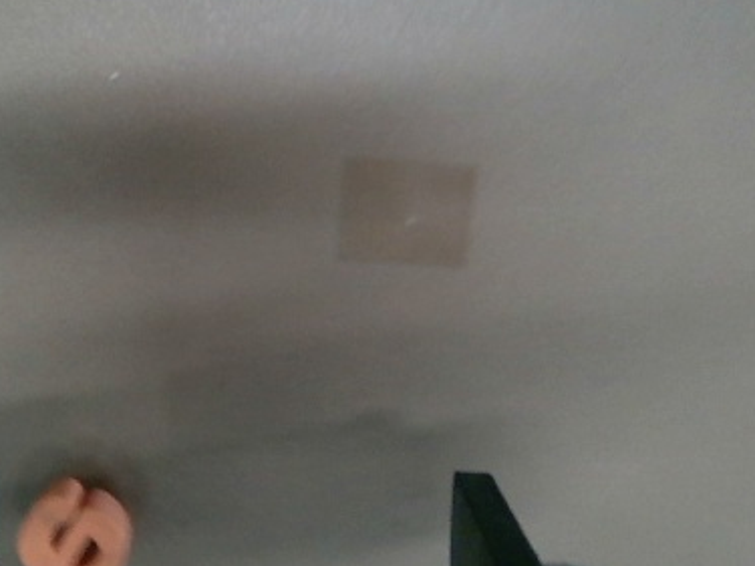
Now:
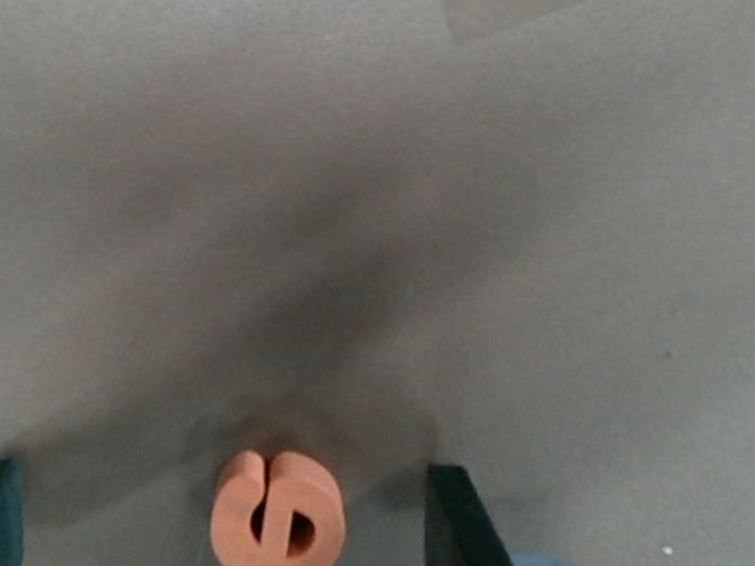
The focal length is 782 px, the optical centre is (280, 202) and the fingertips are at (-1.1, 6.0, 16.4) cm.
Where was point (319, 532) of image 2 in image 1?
[104, 560]
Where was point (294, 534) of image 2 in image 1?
[87, 556]
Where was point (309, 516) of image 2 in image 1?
[100, 546]
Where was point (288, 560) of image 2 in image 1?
out of view
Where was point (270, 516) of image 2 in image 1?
[72, 536]
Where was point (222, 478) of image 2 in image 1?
[46, 492]
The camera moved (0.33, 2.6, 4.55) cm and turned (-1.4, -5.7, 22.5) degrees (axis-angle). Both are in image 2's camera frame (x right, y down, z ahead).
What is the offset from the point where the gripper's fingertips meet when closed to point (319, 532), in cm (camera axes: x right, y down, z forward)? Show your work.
In image 1: (104, 560)
Lens distortion: small, but the shift is too small to rely on once the turn is undone
Depth: about 14.4 cm
Right of the camera = (x - centre x) * depth / focal length = (319 - 280) * 14.4 / 782 = 0.7 cm
Down from the camera = (y - centre y) * depth / focal length = (532 - 202) * 14.4 / 782 = 6.1 cm
Offset = (right, down, depth) - fingertips = (0.7, 6.1, 14.4) - (-1.1, 6.0, 16.4) = (1.8, 0.1, -2.0) cm
If I closed now, would that point be between the fingertips? yes
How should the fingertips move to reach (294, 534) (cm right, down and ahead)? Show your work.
In image 1: (87, 556)
Lens distortion: small
Without the rotation = (87, 556) rotated by (1.4, 5.7, -22.5) degrees = (310, 561)
Shift in y = 561 - 534 = 27 px
Pixels from centre = 561 - 202 = 359 px
Depth = (focal length * move down - pixels from centre * move ahead) / shift = (782 * 2.6 - 359 * 4.55) / 27 = (2033.2 - 1633.45) / 27 = 399.75 / 27 = 14.8 cm
Right of the camera = (x - centre x) * depth / focal length = (294 - 280) * 14.8 / 782 = 0.3 cm
Down from the camera = (y - centre y) * depth / focal length = (534 - 202) * 14.8 / 782 = 6.3 cm
Offset = (right, down, depth) - fingertips = (0.3, 6.3, 14.8) - (-1.1, 6.0, 16.4) = (1.4, 0.3, -1.6) cm
If I closed now, would that point be between the fingertips? yes
